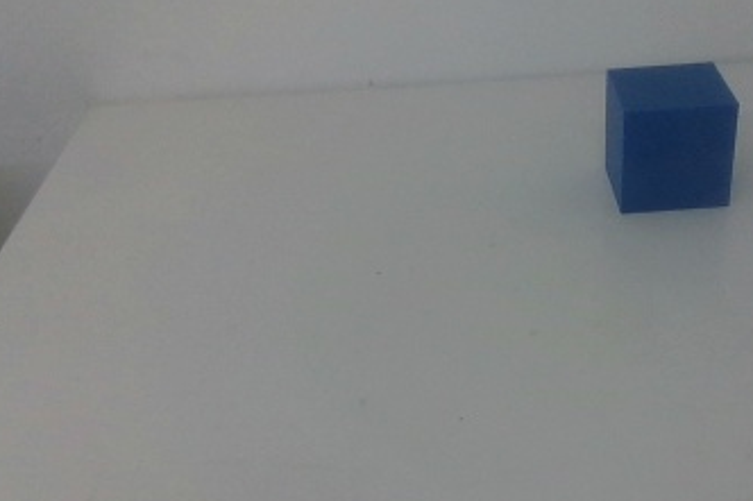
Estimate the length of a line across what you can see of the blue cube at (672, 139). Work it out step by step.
True size ≈ 6.4 cm
Opposite edges: (672, 66), (672, 209)
Apparent size = 209 - 66 = 143 px
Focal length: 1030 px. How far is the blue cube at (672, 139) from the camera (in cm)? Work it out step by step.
Distance = focal length * true size / apparent size = 1030 * 6.4 / 143 = 46.1 cm
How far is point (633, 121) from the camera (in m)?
0.437
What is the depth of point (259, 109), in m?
0.597
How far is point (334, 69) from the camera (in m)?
0.603
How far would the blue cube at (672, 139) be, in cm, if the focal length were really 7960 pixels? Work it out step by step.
Distance = focal length * true size / apparent size = 7960 * 6.4 / 143 = 356.3 cm
